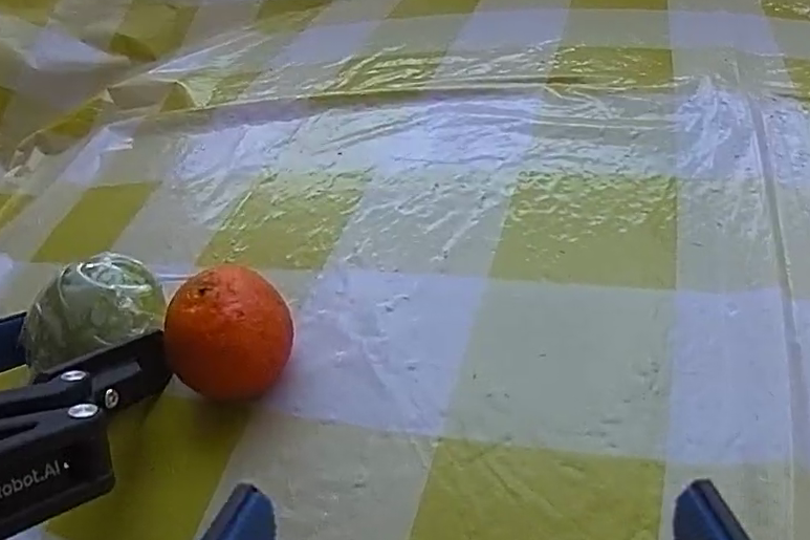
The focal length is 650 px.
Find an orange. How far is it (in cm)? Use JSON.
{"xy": [225, 317], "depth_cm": 16.1}
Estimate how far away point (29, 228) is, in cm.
27.4
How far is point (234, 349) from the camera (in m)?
0.162
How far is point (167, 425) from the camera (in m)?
0.178
